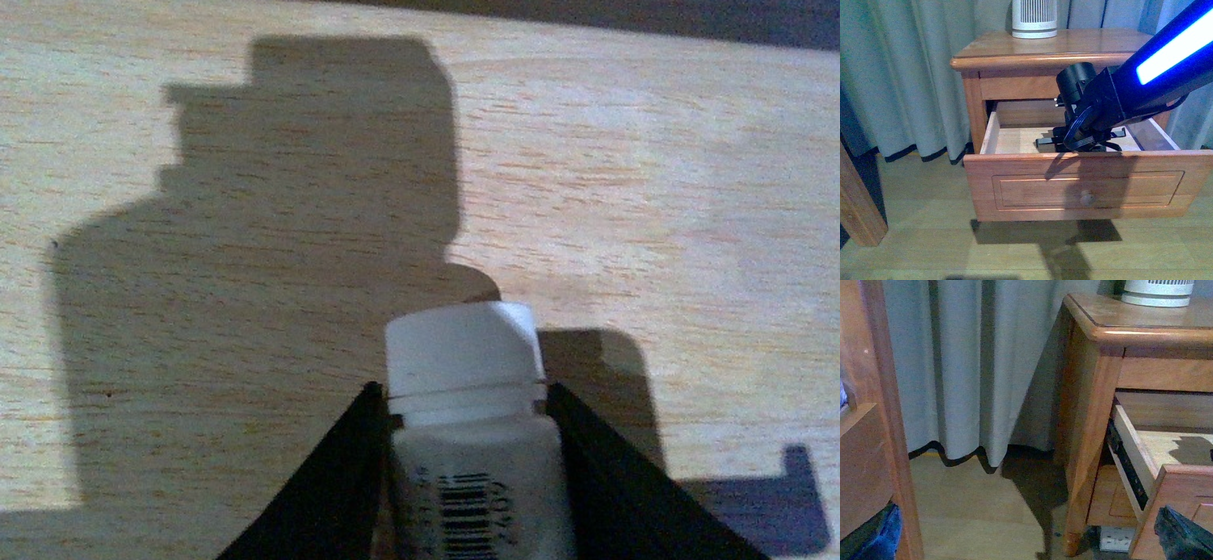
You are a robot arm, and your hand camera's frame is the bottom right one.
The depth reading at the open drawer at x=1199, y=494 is 31.3 cm.
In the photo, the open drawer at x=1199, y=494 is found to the right of the gripper.
